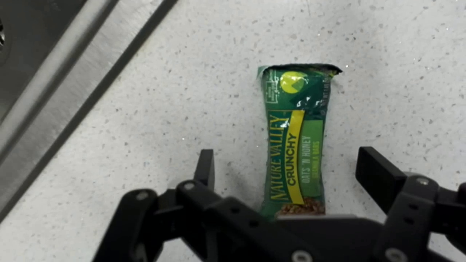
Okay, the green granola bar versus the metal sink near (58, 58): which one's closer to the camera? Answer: The green granola bar.
